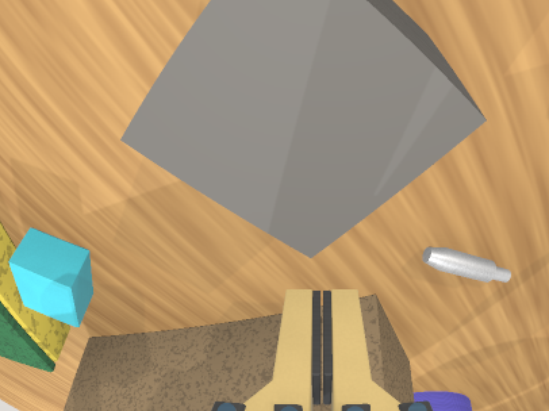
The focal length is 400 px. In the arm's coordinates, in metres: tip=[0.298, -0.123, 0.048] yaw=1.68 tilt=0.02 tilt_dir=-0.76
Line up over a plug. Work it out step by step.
Plug: at (464, 265)
Spot straight below the gripper: (322, 250)
Error right in the picture ≈ 0.052 m
Error up in the picture ≈ -0.001 m
Picture right, in the arm's axes = (cos(yaw), sin(yaw)) = (cos(1.68), sin(1.68)) = (-0.109, 0.994)
Picture up, in the arm's axes = (-sin(yaw), cos(yaw)) = (-0.994, -0.109)
Move = error right * picture right + error up * picture up = 0.052 * (-0.109, 0.994) + (-0.001) * (-0.994, -0.109) = (-0.005, 0.052) m
New position = tip + move = (0.298, -0.123) + (-0.005, 0.052) = (0.293, -0.071) m
Distance to move = sqrt((-0.005)^2 + 0.052^2) = 0.052 m
Lined up to begin with (within 0.02 m)? 0.052 >= 0.02, so no
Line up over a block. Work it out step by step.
Block: at (53, 276)
Spot straight below the gripper: (322, 250)
Error right in the picture ≈ -0.108 m
Error up in the picture ≈ -0.002 m
Picture right, in the arm's axes = (cos(yaw), sin(yaw)) = (cos(1.68), sin(1.68)) = (-0.109, 0.994)
Picture up, in the arm's axes = (-sin(yaw), cos(yaw)) = (-0.994, -0.109)
Move = error right * picture right + error up * picture up = -0.108 * (-0.109, 0.994) + (-0.002) * (-0.994, -0.109) = (0.014, -0.107) m
New position = tip + move = (0.298, -0.123) + (0.014, -0.107) = (0.312, -0.230) m
Distance to move = sqrt(0.014^2 + (-0.107)^2) = 0.108 m
Lined up to begin with (within 0.02 m)? 0.108 >= 0.02, so no
